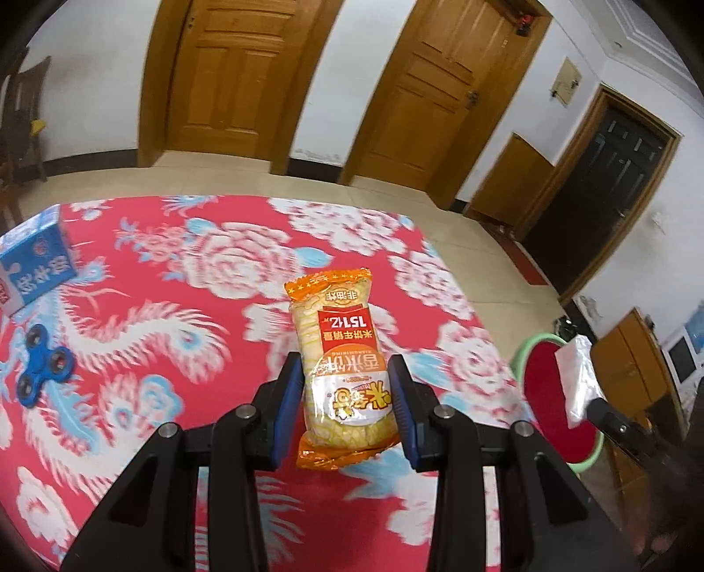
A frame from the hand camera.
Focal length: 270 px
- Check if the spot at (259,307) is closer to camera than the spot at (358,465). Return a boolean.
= False
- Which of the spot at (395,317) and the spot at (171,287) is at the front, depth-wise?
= spot at (171,287)
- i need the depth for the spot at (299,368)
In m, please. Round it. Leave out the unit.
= 0.11
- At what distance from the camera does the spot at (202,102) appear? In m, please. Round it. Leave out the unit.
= 1.22
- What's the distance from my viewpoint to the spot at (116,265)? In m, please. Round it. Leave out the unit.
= 0.18
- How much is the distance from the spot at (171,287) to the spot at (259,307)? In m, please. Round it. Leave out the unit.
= 0.08
